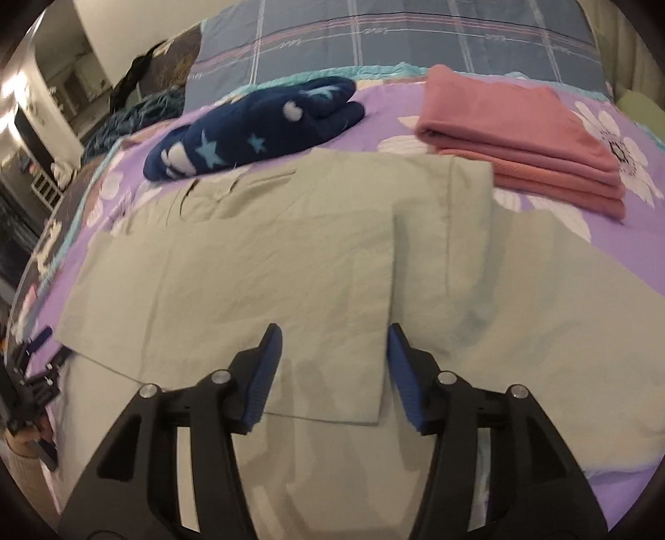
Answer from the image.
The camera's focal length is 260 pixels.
the camera and the pale grey-green garment at (249, 258) less than 20 centimetres apart? Yes or no? Yes
Give me the depth of point (509, 362). Give it in centimeters. 9.3 centimetres
Estimate the distance that separates point (160, 227) and the pale grey-green garment at (249, 258). Give it in centimeters. 15.4 centimetres
